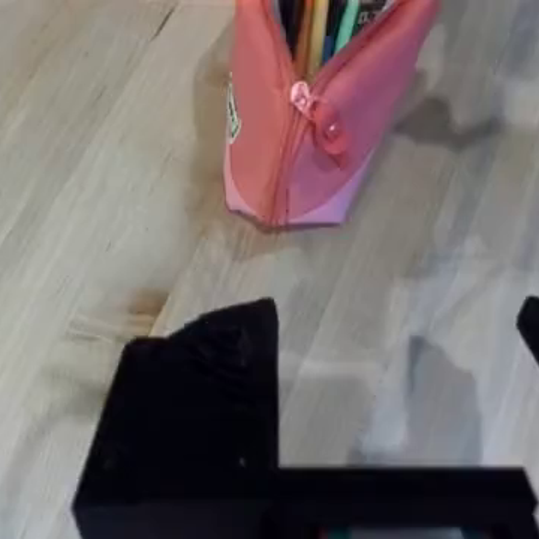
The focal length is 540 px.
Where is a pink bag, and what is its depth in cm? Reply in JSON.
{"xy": [307, 128], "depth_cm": 27.4}
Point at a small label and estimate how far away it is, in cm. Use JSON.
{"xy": [235, 125], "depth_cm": 32.1}
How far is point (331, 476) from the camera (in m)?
0.109
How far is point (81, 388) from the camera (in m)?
0.315
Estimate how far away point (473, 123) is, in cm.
38.5
